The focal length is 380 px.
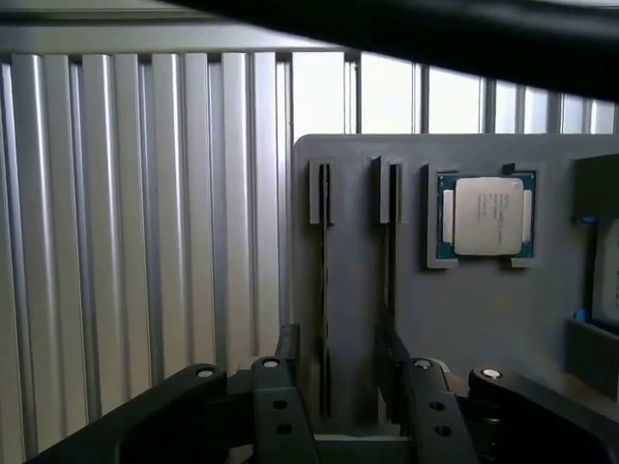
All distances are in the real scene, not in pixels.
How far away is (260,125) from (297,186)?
0.043 meters

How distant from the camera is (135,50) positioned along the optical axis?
22.1 centimetres

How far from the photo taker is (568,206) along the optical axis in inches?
8.64

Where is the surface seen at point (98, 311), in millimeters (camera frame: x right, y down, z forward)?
(-128, 46, 230)

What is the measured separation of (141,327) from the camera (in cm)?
23.0

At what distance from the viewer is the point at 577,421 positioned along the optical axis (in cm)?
8.0

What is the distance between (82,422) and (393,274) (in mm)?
210

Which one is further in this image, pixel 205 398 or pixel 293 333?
pixel 293 333

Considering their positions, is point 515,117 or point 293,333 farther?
point 515,117

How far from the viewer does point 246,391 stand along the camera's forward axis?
99 mm

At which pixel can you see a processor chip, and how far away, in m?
[482, 215], 0.205 m

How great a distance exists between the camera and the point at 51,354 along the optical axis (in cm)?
23.1

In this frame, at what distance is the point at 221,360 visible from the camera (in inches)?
9.15

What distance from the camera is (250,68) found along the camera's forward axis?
0.223 metres

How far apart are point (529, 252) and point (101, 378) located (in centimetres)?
26.3

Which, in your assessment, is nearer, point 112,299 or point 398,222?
point 398,222

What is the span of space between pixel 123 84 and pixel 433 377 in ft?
0.742

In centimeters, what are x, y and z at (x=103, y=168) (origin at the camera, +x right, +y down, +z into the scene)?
(-12.2, -4.0, 22.5)

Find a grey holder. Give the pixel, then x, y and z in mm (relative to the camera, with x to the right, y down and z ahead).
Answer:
(484, 319), at (104, 49, 224)
